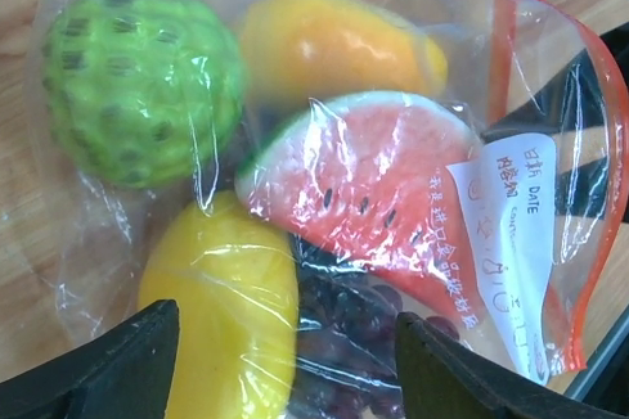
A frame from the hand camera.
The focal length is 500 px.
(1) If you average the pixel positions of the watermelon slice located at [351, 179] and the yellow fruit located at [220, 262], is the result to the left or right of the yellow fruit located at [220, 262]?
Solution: Right
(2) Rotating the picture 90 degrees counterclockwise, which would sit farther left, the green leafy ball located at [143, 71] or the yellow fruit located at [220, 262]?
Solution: The green leafy ball
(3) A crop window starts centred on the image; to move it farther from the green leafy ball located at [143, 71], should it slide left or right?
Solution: Right
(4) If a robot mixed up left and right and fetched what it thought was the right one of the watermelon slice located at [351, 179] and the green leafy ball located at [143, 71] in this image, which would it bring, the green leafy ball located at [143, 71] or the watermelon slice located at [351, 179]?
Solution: The green leafy ball
